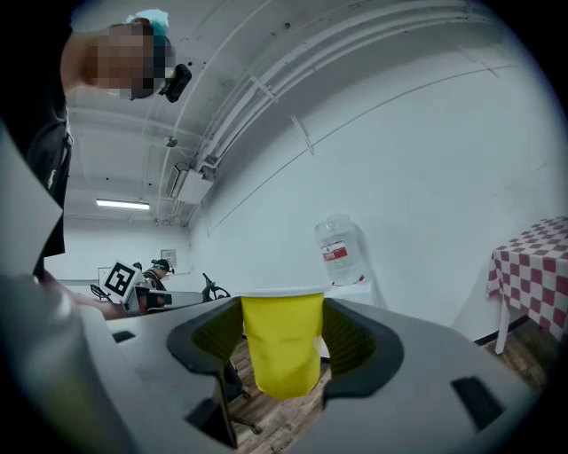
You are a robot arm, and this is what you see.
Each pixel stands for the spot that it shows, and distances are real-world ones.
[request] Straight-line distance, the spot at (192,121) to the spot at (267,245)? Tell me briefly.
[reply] approx 6.9 ft
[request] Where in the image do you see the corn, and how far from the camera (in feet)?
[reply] The camera can't see the corn from here.
